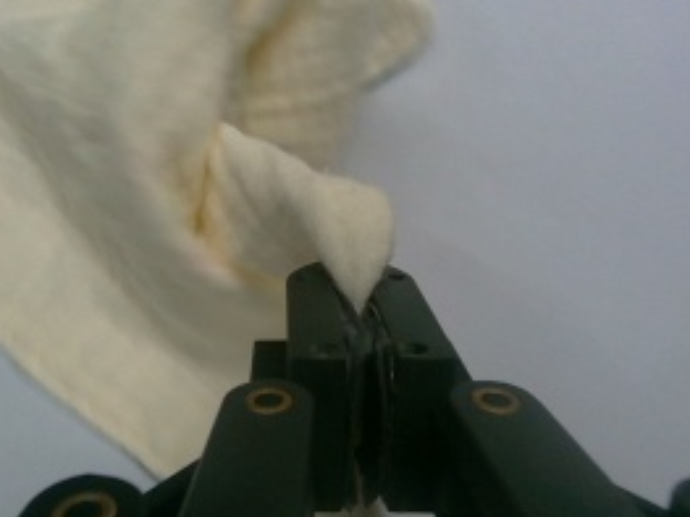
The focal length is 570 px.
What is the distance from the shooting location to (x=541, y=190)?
19.5cm

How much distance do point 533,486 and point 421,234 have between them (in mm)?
132

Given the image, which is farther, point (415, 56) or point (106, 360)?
point (415, 56)

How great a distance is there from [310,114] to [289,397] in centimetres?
14.2

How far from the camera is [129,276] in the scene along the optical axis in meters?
0.17

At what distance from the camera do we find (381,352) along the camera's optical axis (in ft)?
0.28

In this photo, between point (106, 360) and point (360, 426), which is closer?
point (360, 426)

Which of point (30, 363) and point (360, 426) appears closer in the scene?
point (360, 426)

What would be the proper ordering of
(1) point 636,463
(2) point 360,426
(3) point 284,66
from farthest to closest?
(3) point 284,66, (1) point 636,463, (2) point 360,426

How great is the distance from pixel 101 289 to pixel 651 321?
167mm

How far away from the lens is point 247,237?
0.16m

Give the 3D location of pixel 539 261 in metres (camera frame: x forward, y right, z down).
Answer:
(0.182, 0.059, 0.001)

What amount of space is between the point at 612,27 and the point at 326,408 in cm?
21.6

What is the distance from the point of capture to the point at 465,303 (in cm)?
17.5

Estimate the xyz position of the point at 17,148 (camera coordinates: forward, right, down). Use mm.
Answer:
(202, -122, -41)

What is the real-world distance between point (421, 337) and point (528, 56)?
17.5 centimetres

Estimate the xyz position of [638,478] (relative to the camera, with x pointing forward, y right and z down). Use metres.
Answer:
(0.150, 0.075, 0.056)

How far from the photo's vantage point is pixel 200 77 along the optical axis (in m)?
0.18

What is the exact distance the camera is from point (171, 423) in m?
0.15

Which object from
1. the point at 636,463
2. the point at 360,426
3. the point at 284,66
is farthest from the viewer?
the point at 284,66

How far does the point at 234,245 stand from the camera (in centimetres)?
16.2

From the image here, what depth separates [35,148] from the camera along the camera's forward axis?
0.646ft

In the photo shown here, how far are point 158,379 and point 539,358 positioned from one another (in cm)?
11.0
